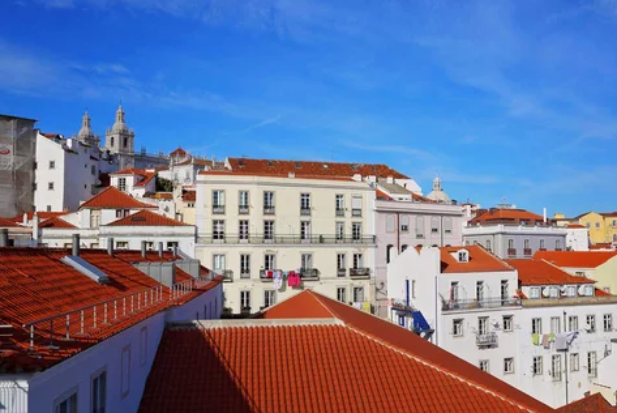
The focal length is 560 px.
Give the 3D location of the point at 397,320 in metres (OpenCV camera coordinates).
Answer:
(6.40, 8.23, 40.10)

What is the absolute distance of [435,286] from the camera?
37166mm

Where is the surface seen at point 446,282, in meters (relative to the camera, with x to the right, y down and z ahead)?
(9.25, 5.11, 37.07)

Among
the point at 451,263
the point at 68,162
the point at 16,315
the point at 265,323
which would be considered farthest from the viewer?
the point at 68,162

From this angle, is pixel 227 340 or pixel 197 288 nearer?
pixel 227 340

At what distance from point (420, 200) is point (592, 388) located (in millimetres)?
25886

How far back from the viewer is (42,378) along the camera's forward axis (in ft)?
22.7

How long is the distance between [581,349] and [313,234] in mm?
21790

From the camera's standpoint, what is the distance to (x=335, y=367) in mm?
14420

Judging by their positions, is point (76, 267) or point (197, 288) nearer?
point (76, 267)

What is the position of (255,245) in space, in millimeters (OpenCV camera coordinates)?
(-4238, 3070, 44820)

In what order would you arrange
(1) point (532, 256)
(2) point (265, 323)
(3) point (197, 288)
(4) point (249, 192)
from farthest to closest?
(1) point (532, 256) > (4) point (249, 192) > (3) point (197, 288) > (2) point (265, 323)

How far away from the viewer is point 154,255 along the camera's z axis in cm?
2787

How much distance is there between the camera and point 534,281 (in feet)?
130

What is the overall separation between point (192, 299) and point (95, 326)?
9.15m

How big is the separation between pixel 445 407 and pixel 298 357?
4.04 metres

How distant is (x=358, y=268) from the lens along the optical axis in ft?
154

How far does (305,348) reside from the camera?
15306 millimetres

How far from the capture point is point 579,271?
51.3 meters

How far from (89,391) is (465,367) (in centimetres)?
1187

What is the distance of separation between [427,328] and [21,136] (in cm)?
5332

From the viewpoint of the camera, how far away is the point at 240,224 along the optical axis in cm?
4506

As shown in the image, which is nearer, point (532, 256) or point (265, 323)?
point (265, 323)
